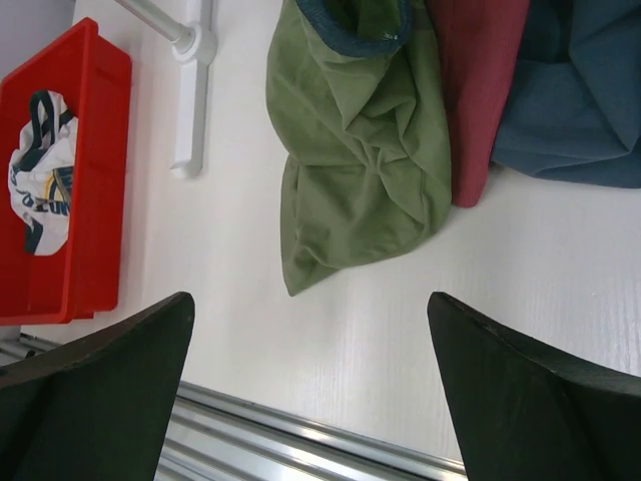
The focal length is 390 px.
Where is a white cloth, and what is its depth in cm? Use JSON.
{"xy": [41, 165], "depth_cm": 57.3}
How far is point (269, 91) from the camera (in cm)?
37.2
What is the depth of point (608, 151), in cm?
23.0
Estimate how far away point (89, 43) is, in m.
0.548
